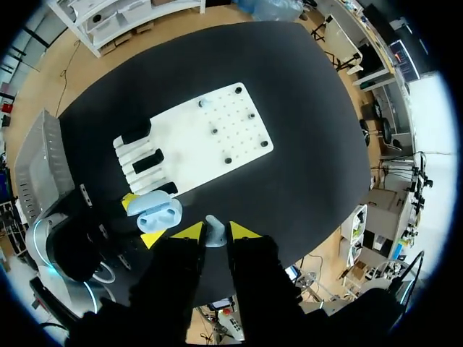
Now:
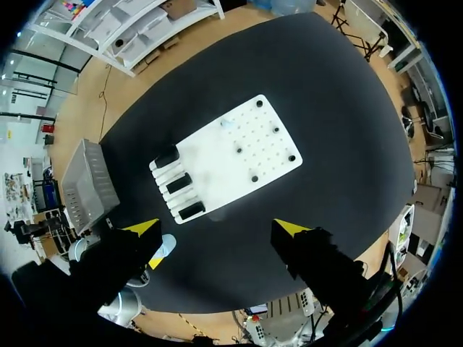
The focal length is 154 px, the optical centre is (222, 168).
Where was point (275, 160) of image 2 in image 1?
[249, 145]
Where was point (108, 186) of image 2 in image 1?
[63, 167]
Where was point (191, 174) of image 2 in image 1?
[163, 151]
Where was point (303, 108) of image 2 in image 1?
[277, 101]
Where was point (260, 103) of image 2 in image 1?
[239, 89]
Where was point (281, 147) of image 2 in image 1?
[254, 133]
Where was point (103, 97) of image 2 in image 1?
[63, 77]
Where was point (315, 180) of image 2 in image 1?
[284, 166]
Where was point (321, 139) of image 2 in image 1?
[290, 131]
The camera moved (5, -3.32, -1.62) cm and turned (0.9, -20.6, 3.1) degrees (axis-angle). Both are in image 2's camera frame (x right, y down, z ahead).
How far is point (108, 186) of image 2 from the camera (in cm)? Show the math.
Same point in image 1: (63, 167)
Lens distortion: too large to triangulate
Estimated depth ≈ 35.7 cm
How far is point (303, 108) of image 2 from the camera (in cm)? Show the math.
Same point in image 1: (277, 101)
Lens distortion: too large to triangulate
Estimated depth ≈ 26.2 cm
